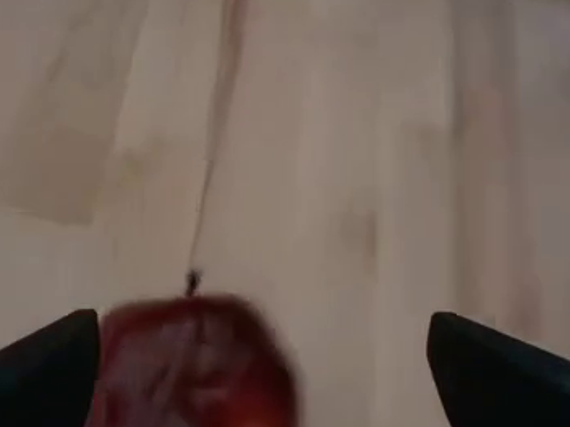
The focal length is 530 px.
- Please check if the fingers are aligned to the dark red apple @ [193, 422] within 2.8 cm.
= no
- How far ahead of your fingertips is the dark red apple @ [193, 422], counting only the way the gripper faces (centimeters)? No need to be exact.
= 3
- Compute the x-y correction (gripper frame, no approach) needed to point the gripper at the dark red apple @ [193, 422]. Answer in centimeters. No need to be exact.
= 2 to the left, 5 down
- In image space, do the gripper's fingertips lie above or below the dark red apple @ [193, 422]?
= above
